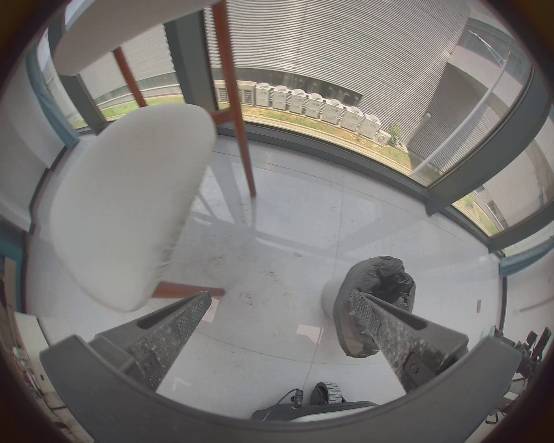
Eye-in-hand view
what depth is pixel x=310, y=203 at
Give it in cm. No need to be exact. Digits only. 67
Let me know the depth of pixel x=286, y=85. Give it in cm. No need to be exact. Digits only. 51
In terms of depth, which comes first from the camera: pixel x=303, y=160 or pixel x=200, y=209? pixel x=200, y=209
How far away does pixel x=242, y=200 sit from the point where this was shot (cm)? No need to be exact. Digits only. 64
